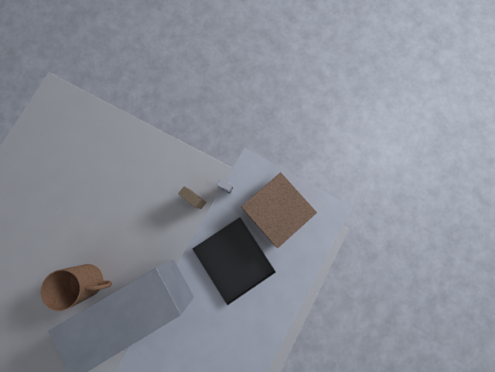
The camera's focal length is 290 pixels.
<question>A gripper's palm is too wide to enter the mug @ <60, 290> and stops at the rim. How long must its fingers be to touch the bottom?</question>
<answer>3.8 inches</answer>
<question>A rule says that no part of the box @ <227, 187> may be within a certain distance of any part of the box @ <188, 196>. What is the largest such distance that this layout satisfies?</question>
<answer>1.9 inches</answer>
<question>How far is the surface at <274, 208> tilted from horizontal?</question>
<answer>0 degrees</answer>
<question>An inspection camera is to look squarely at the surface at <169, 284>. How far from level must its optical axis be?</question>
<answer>1 degree</answer>
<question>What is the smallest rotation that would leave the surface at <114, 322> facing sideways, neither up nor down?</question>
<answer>90 degrees</answer>
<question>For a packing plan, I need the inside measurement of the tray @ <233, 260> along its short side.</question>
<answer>5.5 inches</answer>
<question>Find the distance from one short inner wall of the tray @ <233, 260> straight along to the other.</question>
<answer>6.3 inches</answer>
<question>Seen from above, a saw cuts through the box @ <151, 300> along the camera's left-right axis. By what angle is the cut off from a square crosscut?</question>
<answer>60 degrees</answer>
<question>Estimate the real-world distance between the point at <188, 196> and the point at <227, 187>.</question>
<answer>3.7 inches</answer>
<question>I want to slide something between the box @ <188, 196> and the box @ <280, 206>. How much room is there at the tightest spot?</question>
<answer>3.6 inches</answer>
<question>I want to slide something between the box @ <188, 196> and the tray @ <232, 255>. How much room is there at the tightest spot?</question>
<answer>2.9 inches</answer>
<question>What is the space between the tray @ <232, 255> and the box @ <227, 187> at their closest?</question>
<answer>2.5 inches</answer>
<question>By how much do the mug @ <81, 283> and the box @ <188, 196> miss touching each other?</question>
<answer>10.4 inches</answer>
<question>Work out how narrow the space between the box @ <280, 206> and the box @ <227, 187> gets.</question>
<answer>1.8 inches</answer>
